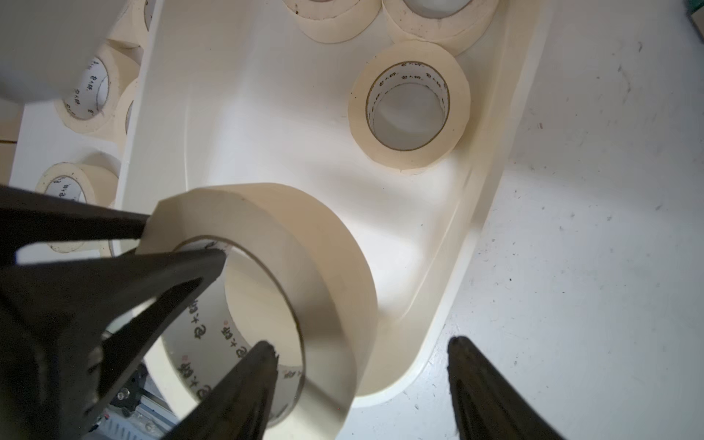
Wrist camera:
Query: how much do we shift the wrist sideways to center the fingers on the masking-tape roll at (419, 63)
Result: 0.055 m to the right.
Query: How far ahead of the fingertips, in the direction they point, is the masking-tape roll at (419, 63)?
Result: 0.213 m.
Query: Determine, in the wrist camera frame, whether the TCP must shift up or down to point straight at the masking-tape roll at (419, 63).
Result: Up.
